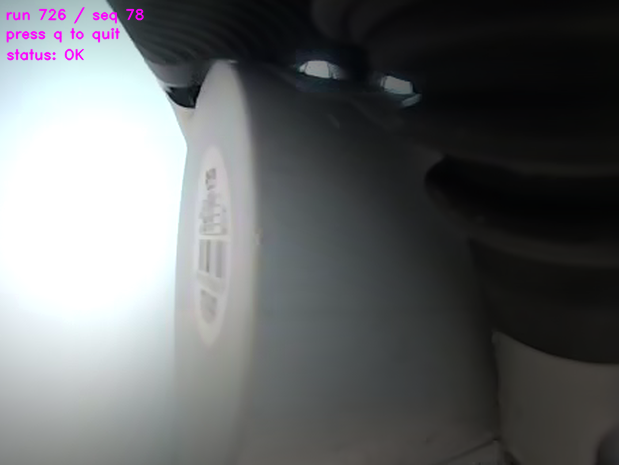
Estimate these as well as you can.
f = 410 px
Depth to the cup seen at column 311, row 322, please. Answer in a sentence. The depth is 0.067 m.
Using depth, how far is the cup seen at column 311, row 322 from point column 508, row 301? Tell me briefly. Straight line: 0.032 m.
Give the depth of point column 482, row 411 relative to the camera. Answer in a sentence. The depth is 0.074 m.
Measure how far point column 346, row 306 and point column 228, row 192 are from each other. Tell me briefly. 0.029 m or so.
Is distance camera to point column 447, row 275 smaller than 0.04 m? No.
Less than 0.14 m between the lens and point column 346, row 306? Yes.
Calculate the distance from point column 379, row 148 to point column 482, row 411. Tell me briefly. Roughly 0.052 m in a straight line.
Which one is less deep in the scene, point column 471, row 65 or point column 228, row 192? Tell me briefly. Point column 471, row 65, by the look of it.
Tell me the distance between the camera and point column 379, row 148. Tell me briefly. 0.075 m, roughly.
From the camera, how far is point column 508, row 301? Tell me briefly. 0.064 m from the camera.
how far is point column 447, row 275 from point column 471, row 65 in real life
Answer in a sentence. I get 0.036 m.
